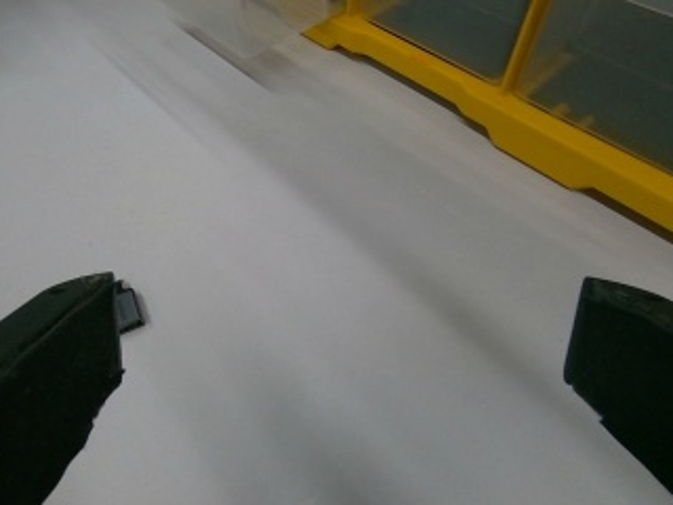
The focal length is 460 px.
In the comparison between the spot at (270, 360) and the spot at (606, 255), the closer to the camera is the spot at (270, 360).
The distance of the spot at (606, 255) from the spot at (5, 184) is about 32.3 centimetres.
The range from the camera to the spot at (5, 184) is 24.7 centimetres.
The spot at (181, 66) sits 32.0 centimetres from the camera.
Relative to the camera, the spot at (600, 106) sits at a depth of 23.7 centimetres.
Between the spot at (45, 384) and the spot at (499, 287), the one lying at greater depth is the spot at (499, 287).
